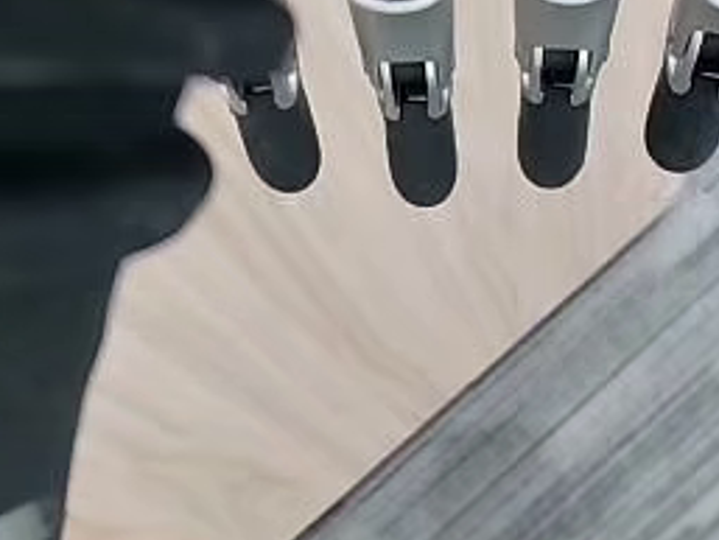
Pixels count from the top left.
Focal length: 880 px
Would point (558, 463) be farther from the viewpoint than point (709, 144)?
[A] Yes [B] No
[A]
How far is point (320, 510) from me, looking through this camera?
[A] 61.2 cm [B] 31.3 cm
[A]
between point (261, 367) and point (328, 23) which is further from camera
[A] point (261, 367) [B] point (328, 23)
[A]
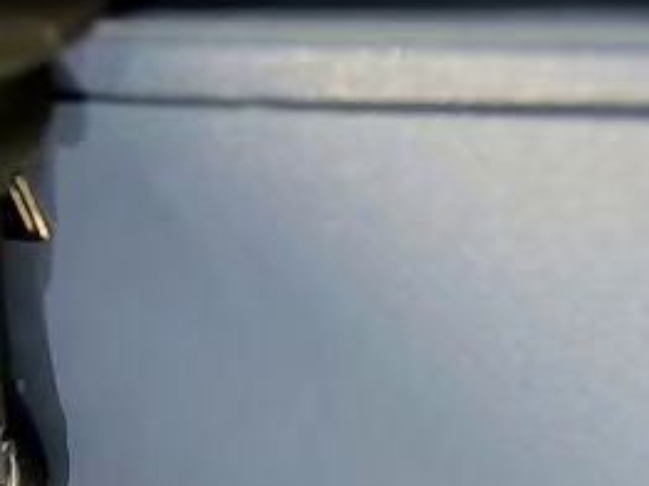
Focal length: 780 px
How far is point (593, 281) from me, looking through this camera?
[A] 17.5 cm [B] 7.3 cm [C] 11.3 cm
[B]
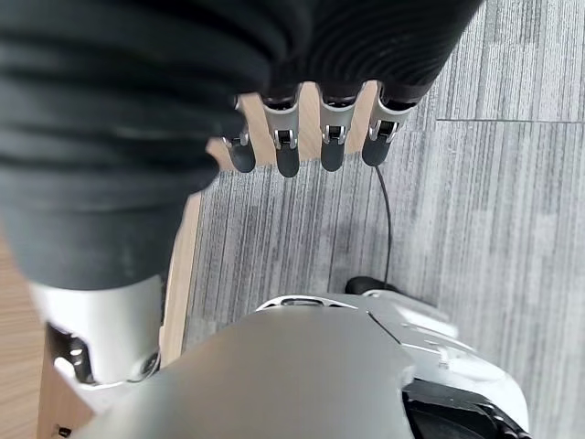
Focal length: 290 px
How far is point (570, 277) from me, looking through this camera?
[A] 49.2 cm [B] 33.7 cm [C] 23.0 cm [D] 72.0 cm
[A]
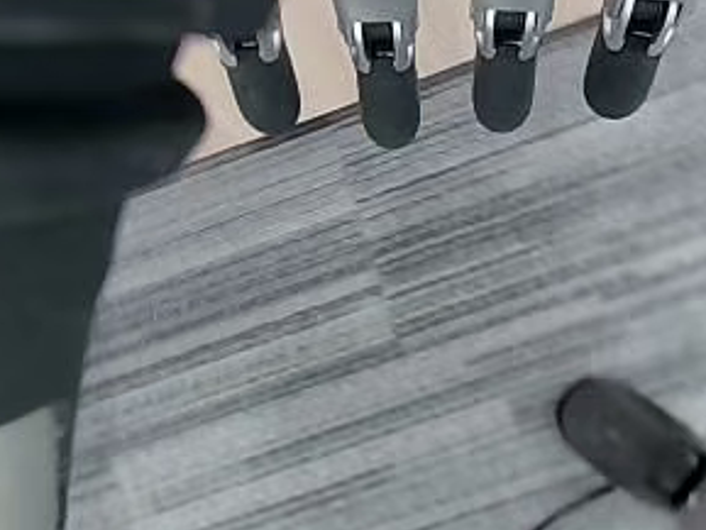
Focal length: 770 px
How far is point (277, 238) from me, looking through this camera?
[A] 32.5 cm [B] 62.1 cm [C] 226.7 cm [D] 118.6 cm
[B]
